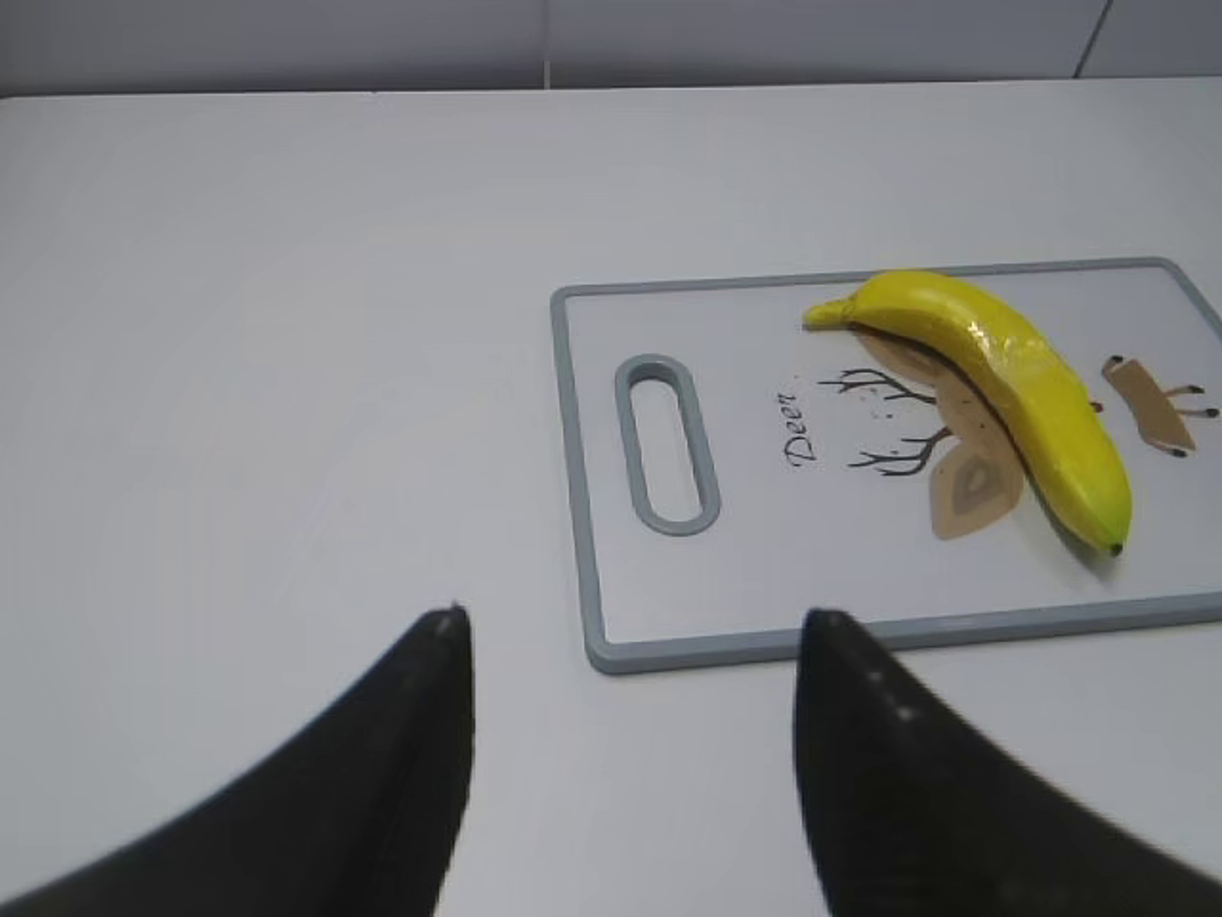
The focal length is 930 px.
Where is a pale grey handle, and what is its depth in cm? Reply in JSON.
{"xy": [655, 367], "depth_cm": 48.4}
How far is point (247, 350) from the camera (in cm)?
49.4
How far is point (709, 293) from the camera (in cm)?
52.5
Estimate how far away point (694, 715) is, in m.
0.368
